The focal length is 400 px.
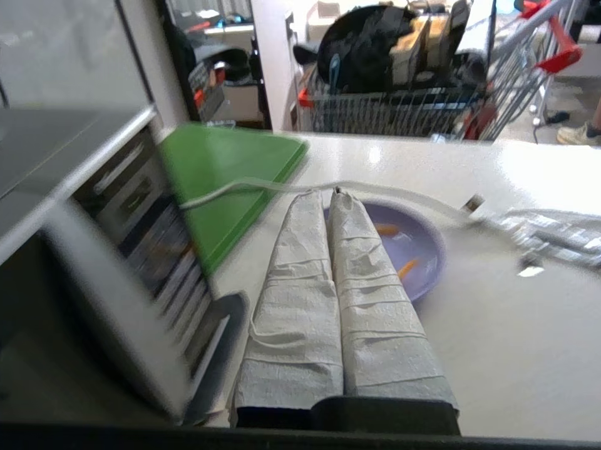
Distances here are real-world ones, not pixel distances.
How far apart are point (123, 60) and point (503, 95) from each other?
98.4 cm

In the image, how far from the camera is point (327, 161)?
0.752 meters

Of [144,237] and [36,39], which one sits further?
[36,39]

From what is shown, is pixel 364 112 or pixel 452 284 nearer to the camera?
pixel 452 284

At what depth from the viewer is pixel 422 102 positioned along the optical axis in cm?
118.7

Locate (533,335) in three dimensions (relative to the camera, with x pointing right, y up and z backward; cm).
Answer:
(25.5, -12.2, -45.2)

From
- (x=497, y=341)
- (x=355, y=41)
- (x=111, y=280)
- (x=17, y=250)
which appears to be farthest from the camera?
(x=355, y=41)

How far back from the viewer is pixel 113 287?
253 mm

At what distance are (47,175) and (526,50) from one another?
50.16 inches

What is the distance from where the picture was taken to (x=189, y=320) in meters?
0.369

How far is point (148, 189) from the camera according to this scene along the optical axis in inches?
11.32

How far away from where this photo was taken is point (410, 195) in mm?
652

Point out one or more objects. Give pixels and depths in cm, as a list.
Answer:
- green board (223, 178): 69.9 cm

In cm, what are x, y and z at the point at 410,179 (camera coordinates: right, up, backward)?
(18.5, 7.8, -68.8)

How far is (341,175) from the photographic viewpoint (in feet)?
2.339

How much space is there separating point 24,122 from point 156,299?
0.511 ft

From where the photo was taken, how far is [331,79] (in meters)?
1.227

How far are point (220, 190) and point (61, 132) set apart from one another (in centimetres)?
40.9
